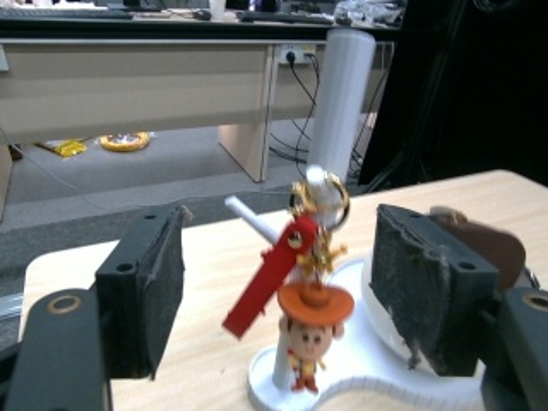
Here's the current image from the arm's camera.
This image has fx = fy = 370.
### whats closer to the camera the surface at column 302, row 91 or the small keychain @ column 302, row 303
It looks like the small keychain @ column 302, row 303 is nearer.

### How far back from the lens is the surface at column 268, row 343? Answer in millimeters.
I'd estimate 331 mm.

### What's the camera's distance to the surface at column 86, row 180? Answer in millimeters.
Roughly 1762 mm.

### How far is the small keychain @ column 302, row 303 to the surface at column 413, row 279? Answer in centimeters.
My estimate is 12.1 cm.

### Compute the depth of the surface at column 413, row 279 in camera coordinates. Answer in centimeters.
It's roughly 8.4 cm from the lens.

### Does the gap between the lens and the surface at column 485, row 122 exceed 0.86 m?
yes

